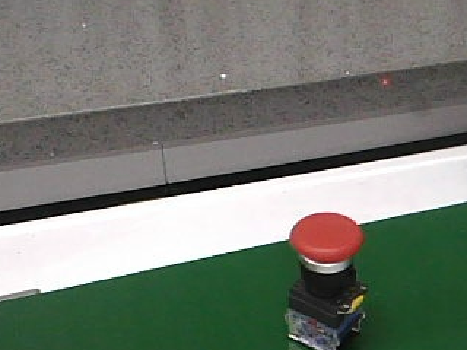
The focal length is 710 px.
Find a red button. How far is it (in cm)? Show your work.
Pixel: (327, 238)
Edge pixels: (291, 238), (364, 238)
Size in pixels = 364 - 291 = 73 px
Physical size ≈ 3.7 cm
Distance = focal length · physical size / size in pixels = 710 · 3.7 / 73 = 36.0 cm
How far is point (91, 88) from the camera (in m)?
0.610
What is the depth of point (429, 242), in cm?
48.5
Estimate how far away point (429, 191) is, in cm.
65.4
